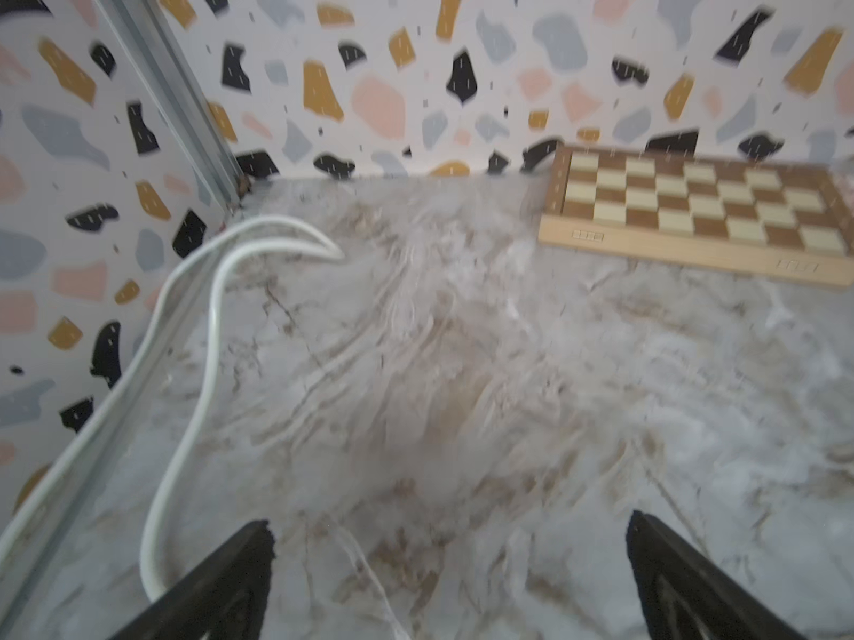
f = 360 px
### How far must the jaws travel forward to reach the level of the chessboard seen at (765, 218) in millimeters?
226

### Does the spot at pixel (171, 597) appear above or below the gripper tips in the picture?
Below.

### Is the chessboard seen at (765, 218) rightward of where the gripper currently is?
Yes.

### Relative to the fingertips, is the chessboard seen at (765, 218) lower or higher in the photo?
Higher.

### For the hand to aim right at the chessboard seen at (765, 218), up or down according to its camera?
up

